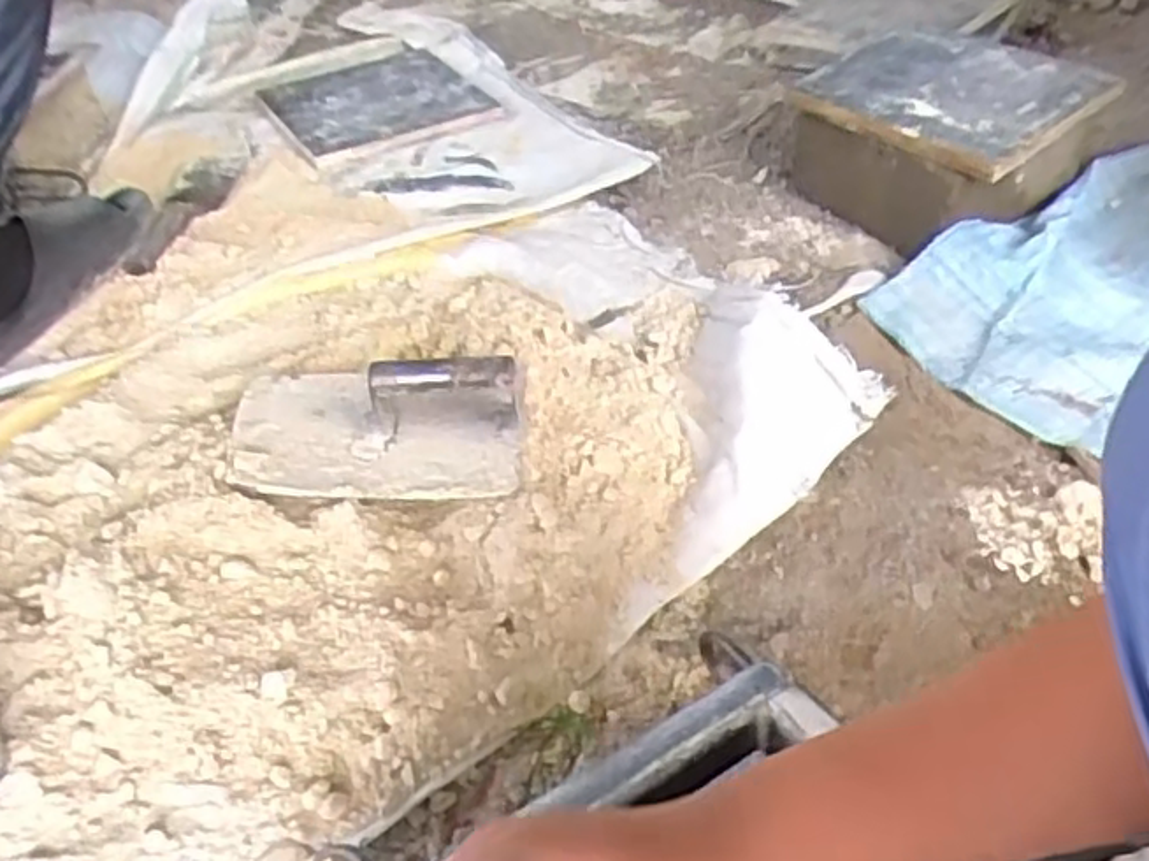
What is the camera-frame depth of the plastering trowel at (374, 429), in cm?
78.1
